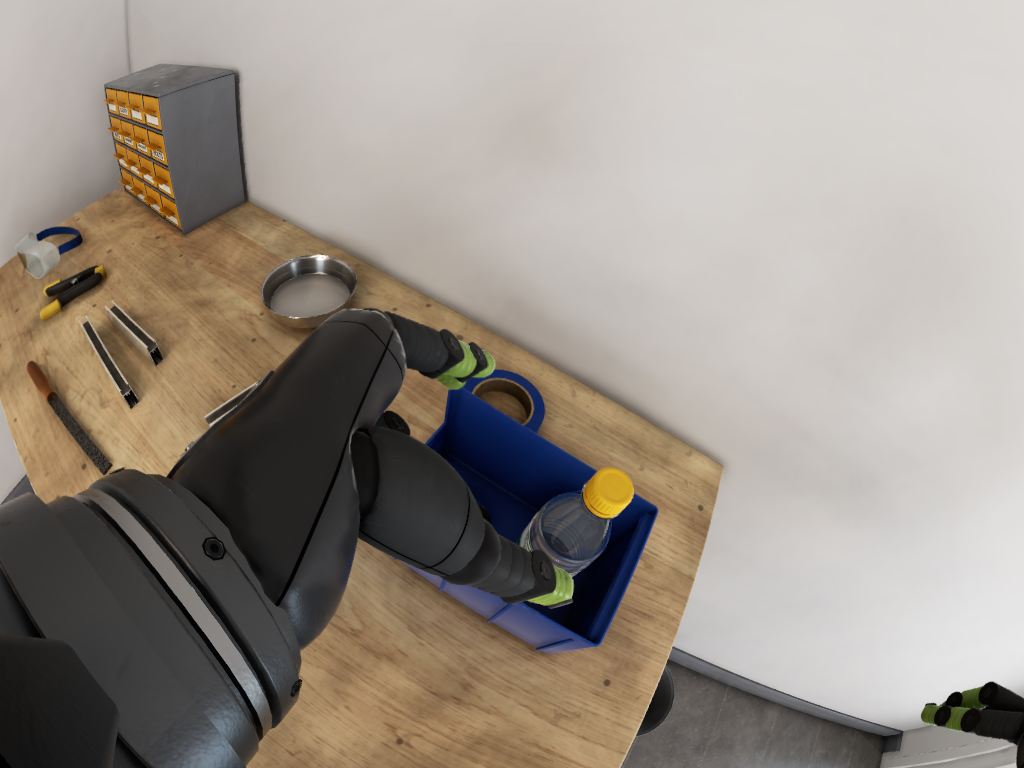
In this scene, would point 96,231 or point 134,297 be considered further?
point 96,231

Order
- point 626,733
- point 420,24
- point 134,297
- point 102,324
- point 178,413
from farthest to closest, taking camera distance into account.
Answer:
point 134,297 → point 102,324 → point 178,413 → point 420,24 → point 626,733

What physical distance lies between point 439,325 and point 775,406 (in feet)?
1.622

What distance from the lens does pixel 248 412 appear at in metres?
0.081

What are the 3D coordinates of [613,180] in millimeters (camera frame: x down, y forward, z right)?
(-223, 434, 111)

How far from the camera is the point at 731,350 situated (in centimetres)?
49.0

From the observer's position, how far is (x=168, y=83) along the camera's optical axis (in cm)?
47.5

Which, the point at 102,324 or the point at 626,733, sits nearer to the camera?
the point at 626,733

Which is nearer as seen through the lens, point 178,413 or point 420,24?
point 420,24

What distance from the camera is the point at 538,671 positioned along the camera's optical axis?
0.378m

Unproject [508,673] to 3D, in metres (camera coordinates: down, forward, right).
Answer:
(0.290, 0.371, -0.004)

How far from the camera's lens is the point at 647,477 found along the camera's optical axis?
22.08 inches

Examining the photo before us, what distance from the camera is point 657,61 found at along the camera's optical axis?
32.6 centimetres

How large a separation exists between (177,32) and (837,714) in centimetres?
291.9

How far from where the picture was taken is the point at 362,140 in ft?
1.803

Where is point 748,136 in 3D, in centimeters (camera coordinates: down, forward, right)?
(-23.9, 33.1, 22.9)

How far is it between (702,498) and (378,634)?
45.0 centimetres

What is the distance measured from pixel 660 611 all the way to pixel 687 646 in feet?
3.039

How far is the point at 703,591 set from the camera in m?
0.858

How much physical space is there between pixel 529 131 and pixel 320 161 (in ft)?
1.275

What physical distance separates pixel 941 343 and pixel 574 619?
0.518 metres

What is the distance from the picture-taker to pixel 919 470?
418 millimetres

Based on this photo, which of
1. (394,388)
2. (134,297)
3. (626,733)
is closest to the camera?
(394,388)
